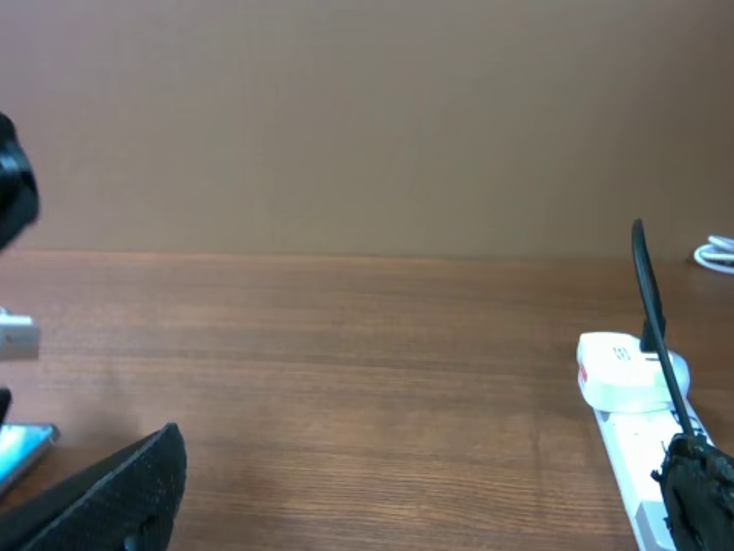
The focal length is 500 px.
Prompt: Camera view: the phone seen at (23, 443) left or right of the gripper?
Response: That's left.

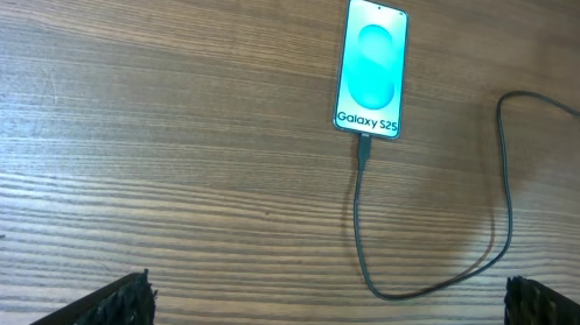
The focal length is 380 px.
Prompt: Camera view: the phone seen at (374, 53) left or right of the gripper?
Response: That's right.

